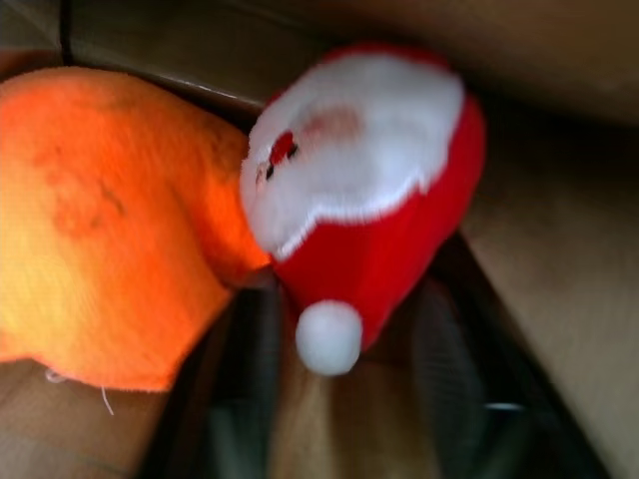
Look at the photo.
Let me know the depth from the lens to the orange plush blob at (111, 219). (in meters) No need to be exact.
0.10 m
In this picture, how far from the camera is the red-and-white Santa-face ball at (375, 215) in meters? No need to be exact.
0.07 m
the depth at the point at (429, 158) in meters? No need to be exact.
0.08 m
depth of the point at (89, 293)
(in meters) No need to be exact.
0.09 m
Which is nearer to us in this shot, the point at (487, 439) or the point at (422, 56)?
the point at (487, 439)
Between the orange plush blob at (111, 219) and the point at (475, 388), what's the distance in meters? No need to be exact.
0.09 m
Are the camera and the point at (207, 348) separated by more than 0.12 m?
no
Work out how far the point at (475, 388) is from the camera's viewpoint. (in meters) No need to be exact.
0.07 m
